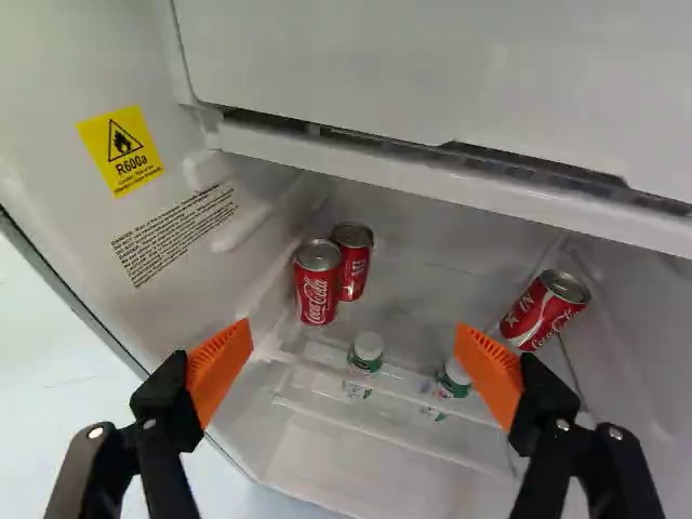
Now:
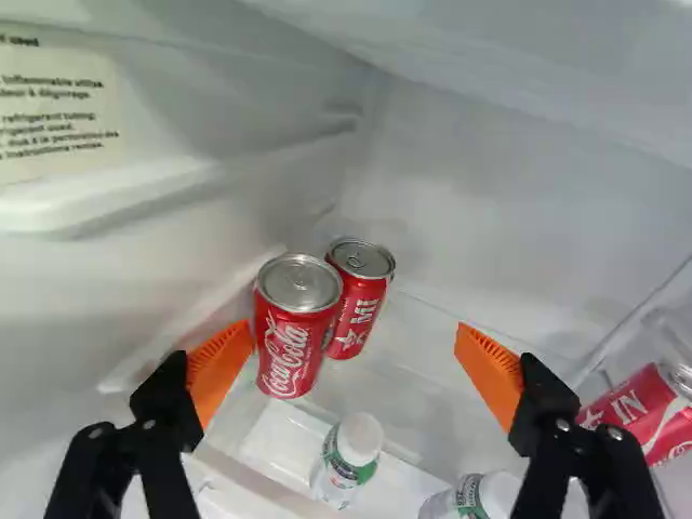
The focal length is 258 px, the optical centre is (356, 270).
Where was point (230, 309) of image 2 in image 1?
[283, 273]
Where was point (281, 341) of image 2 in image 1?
[313, 288]
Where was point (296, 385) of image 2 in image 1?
[325, 315]
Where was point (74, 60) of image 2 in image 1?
[227, 185]
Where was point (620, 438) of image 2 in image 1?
on the gripper
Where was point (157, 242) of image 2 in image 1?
[251, 246]
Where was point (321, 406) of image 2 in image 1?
[340, 337]
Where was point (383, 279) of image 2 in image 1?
[366, 246]
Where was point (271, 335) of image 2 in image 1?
[307, 286]
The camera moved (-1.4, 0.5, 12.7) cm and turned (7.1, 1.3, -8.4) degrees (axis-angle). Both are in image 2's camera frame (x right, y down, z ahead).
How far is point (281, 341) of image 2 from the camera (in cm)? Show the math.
In image 1: (313, 288)
Lens distortion: small
Corrected for the turn = (313, 288) rotated by (-7.1, -1.3, 8.4) degrees = (302, 314)
Parallax in y = 314 - 341 = -27 px
Pixels from centre = 314 - 270 = 44 px
Depth = (focal length · move down - pixels from centre · move ahead) / parallax = (258 · 0.5 - 44 · 12.7) / (-27) = (129 - 558.8) / (-27) = -429.8 / (-27) = 15.9 cm
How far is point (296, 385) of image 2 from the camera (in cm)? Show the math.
In image 1: (325, 315)
Lens distortion: small
Corrected for the turn = (325, 315) rotated by (-7.1, -1.3, 8.4) degrees = (309, 343)
Parallax in y = 343 - 385 = -42 px
Pixels from centre = 343 - 270 = 73 px
Depth = (focal length · move down - pixels from centre · move ahead) / parallax = (258 · 0.5 - 73 · 12.7) / (-42) = (129 - 927.1) / (-42) = -798.1 / (-42) = 19.0 cm
